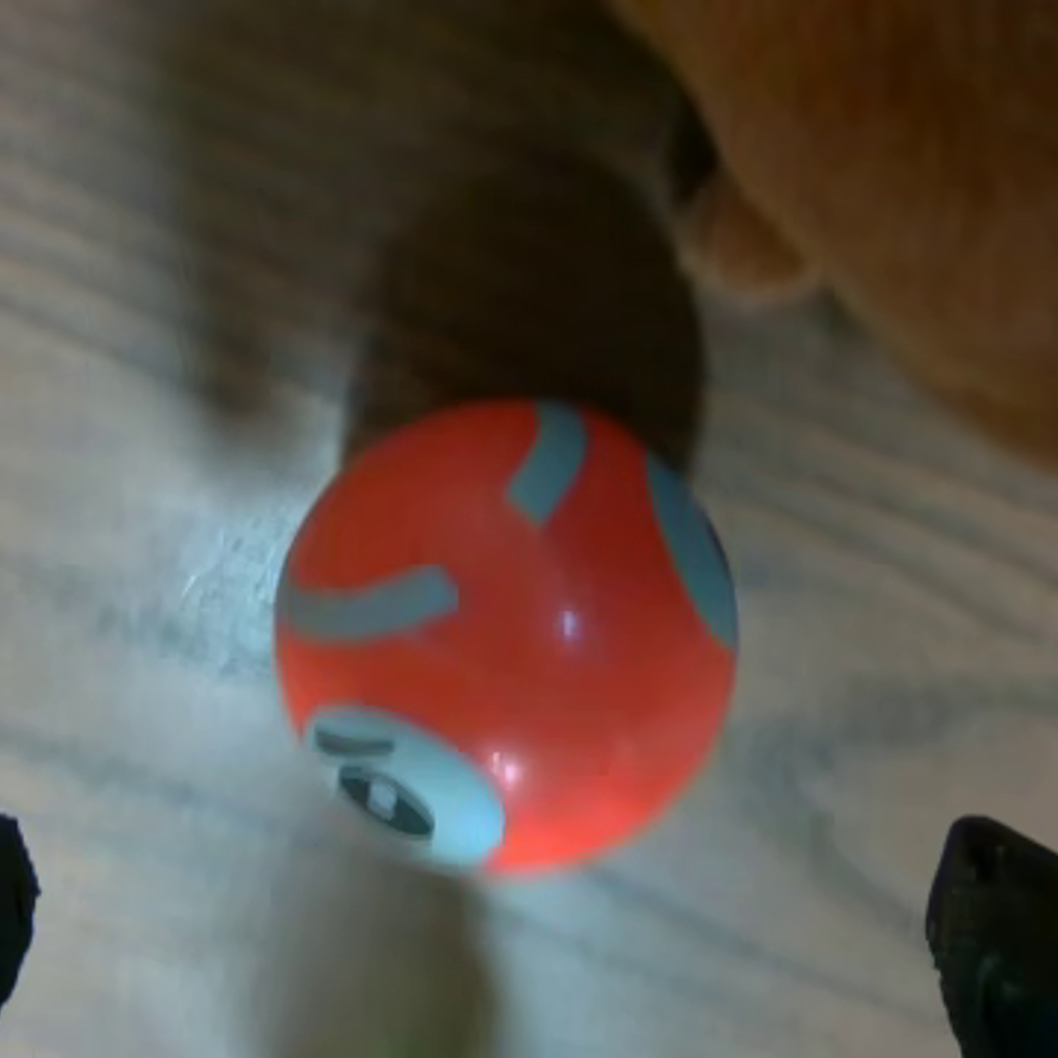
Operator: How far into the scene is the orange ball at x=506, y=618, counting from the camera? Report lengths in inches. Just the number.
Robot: 3.9
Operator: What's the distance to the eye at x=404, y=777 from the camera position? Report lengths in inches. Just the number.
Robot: 4.1
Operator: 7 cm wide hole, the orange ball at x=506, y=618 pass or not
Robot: yep
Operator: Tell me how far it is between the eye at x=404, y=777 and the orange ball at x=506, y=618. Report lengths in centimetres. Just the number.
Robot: 2.1
